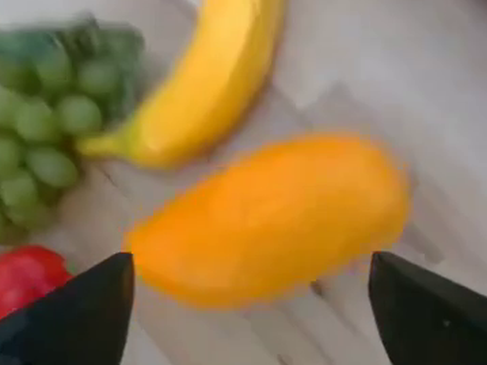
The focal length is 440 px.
To set a block down between the banana and the orange-yellow fruit at 303,208 in the image, which side of the orange-yellow fruit at 303,208 should it go on, left or right? Answer: Left
Which way would a fan aimed from the orange-yellow fruit at 303,208 at the banana push the air, left or right as seen by the camera? Answer: Left
If the gripper ignored the item closer to the image's bottom edge, which of the banana or the orange-yellow fruit at 303,208 would it pick? Answer: The banana
